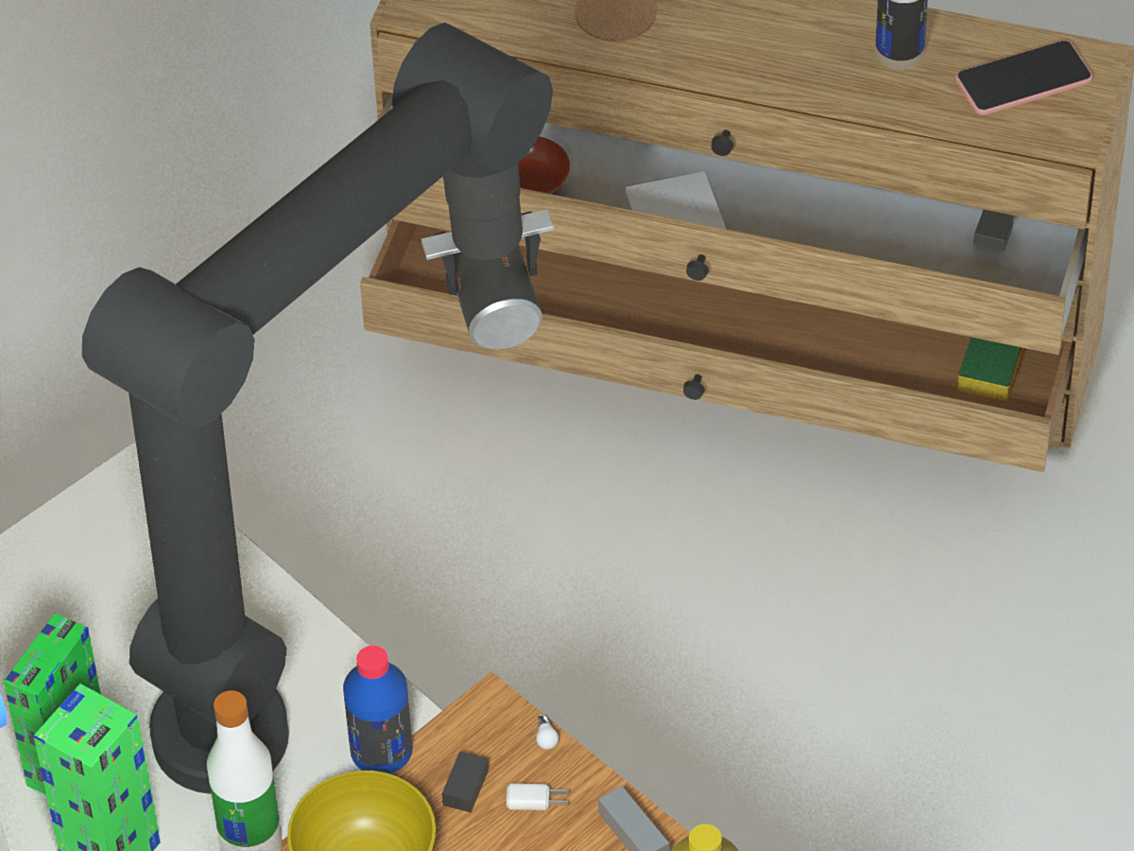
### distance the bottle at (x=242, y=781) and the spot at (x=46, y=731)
approximately 19 centimeters

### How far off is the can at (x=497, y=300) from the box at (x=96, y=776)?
approximately 62 centimeters

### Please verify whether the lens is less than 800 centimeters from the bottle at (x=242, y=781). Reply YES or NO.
YES

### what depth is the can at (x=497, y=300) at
approximately 388 centimeters

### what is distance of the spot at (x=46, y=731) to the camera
approximately 366 centimeters

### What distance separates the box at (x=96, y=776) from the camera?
approximately 365 centimeters

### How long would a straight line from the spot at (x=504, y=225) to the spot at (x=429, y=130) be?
approximately 22 centimeters

